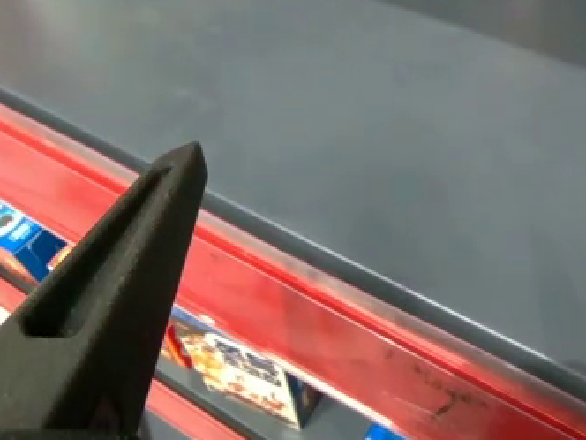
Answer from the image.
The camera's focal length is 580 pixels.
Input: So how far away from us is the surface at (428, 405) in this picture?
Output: 193 millimeters.
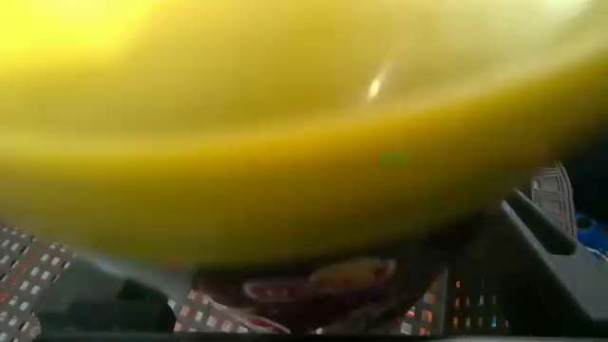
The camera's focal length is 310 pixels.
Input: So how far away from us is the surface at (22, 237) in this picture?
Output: 276 millimeters.
